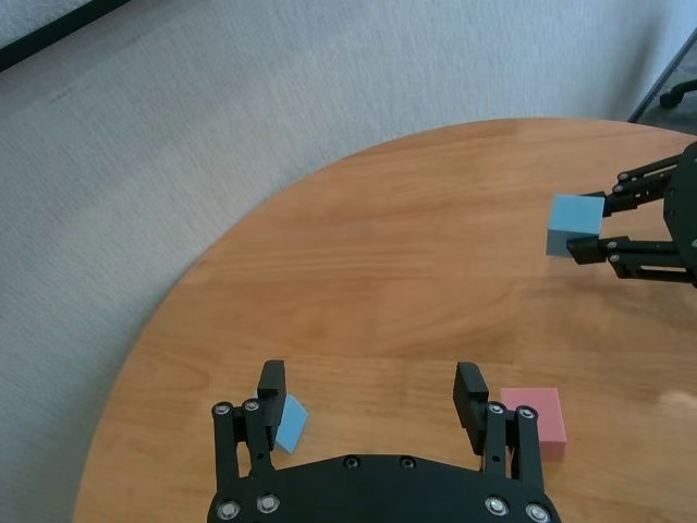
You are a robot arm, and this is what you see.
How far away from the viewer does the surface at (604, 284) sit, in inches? Approximately 11.9 in.
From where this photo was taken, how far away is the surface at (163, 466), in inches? Approximately 12.6 in.
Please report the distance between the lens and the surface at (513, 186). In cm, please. Approximately 39.8 cm.
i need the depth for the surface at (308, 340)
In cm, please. Approximately 35.8 cm.
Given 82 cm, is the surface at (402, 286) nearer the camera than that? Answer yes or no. Yes.
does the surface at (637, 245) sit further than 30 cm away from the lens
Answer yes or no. No.
